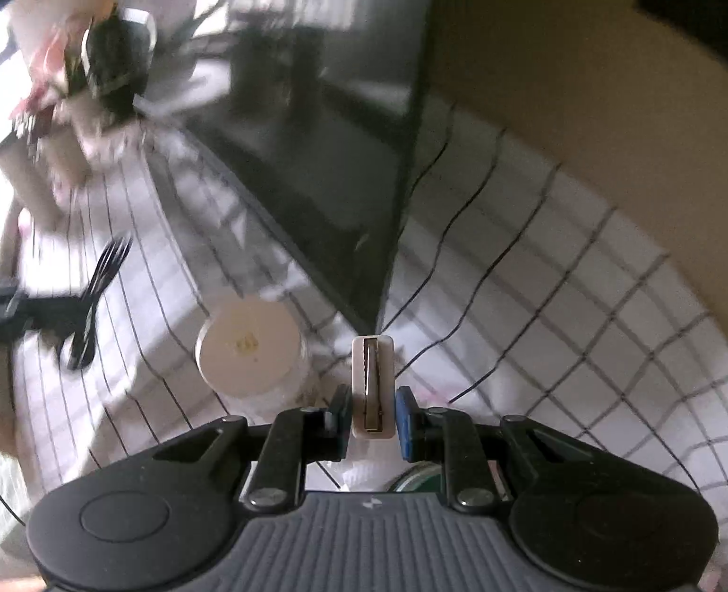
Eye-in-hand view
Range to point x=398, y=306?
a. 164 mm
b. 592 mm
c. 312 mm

c. 312 mm

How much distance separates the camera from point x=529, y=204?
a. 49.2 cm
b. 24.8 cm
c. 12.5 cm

b. 24.8 cm

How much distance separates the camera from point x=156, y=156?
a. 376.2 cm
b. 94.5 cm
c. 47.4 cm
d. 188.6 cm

c. 47.4 cm

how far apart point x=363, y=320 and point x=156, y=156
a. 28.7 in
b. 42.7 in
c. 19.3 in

c. 19.3 in

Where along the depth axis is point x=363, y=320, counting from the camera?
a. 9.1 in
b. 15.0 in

a. 9.1 in

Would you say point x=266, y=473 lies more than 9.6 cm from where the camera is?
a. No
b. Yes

a. No

